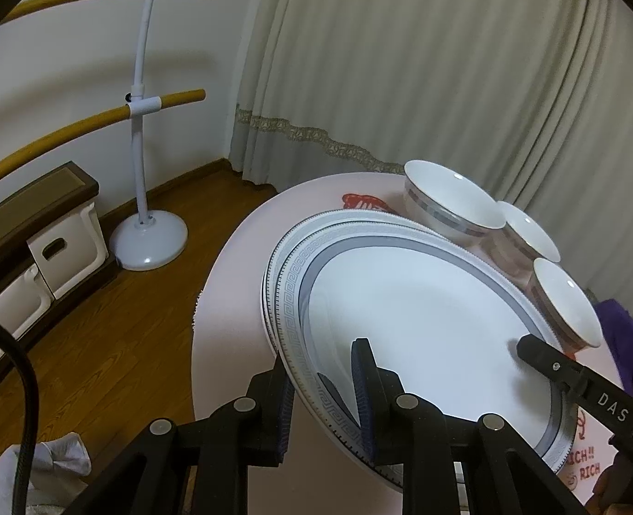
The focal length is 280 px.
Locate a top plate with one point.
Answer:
(413,318)

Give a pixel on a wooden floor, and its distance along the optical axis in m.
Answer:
(153, 303), 1.105 m

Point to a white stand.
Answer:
(139,155)

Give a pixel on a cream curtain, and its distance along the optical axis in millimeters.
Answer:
[413, 69], 1121 millimeters

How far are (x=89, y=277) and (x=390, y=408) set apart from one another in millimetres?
1390

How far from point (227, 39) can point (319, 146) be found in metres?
0.88

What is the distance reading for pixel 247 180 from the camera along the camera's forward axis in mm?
1981

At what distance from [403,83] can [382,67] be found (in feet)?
0.45

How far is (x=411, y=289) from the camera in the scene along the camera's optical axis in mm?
174

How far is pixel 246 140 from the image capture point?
1864mm

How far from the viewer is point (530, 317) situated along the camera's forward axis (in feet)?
0.56

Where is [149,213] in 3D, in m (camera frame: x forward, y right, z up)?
(1.364, -0.887, 0.245)

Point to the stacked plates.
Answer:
[270,286]

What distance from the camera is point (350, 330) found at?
0.480 ft

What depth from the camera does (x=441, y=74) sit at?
1.06 m

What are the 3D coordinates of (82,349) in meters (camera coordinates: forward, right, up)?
(0.841, -0.934, -0.348)

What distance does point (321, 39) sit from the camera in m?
1.25

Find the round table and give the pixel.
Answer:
(234,304)

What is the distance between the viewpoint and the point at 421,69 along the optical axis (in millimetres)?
1098

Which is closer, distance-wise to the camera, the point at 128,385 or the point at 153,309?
the point at 128,385

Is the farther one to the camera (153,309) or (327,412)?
(153,309)

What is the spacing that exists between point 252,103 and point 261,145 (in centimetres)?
30.0

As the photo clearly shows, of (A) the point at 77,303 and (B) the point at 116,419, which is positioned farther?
(A) the point at 77,303
